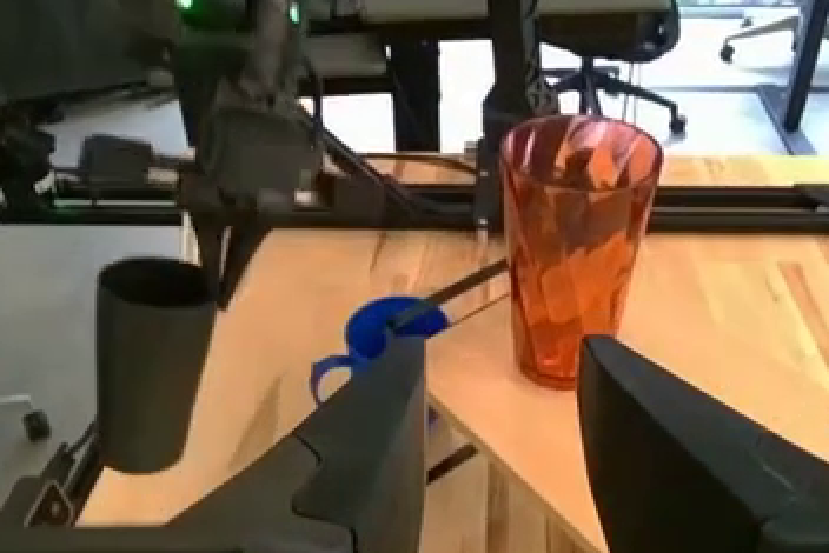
<question>aligned with the orange tumbler at 582,163 within 50 mm? True or false?</question>
<answer>False</answer>
<question>What is the depth gap between the gripper fingertips and the smooth cup at 154,302, along the approach direction only, in mm?</question>
<answer>About 329 mm.</answer>
<question>How far to go forward till I'm level with the orange tumbler at 582,163, in mm?</question>
<answer>Looks like 353 mm.</answer>
